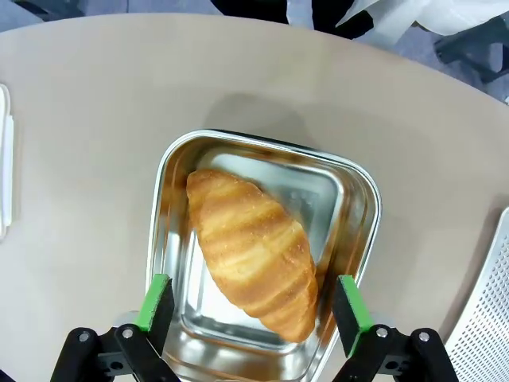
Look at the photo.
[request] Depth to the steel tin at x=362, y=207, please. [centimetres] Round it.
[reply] approximately 17 centimetres
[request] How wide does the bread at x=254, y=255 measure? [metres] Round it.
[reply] approximately 0.07 metres
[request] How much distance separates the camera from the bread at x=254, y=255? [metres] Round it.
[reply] approximately 0.17 metres
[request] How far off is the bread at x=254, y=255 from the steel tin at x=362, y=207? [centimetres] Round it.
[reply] approximately 7 centimetres
